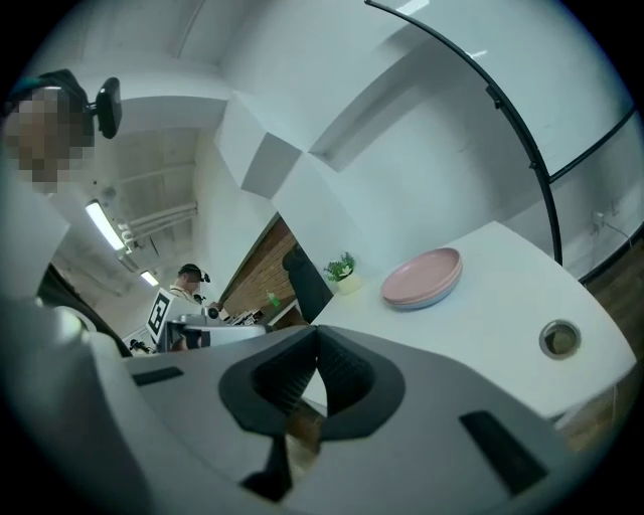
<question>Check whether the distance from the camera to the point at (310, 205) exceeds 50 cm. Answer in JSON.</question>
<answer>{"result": true}</answer>
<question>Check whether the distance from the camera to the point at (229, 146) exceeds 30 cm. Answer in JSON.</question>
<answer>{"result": true}</answer>
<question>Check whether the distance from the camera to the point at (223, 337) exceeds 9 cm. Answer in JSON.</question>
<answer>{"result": true}</answer>
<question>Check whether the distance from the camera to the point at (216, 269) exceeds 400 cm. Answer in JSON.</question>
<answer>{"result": false}</answer>
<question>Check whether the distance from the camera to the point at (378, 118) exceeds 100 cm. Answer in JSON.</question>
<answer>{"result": false}</answer>
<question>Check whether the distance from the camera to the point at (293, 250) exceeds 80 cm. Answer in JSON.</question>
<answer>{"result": true}</answer>
